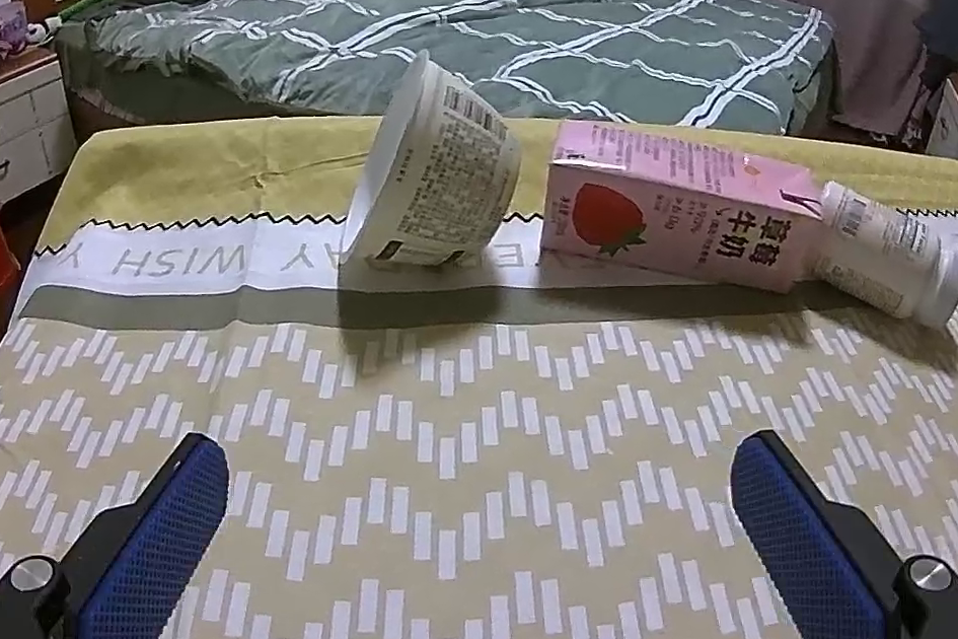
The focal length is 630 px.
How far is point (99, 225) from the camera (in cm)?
28.1
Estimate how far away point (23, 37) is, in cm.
142.7
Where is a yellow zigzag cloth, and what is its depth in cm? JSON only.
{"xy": [479, 436], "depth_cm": 19.8}
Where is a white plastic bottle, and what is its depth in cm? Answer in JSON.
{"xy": [889, 249], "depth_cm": 23.5}
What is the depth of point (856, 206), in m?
0.247
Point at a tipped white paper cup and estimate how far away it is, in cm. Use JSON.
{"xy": [433, 172], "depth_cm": 22.9}
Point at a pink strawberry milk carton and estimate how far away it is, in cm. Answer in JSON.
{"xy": [681, 218], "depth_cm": 25.4}
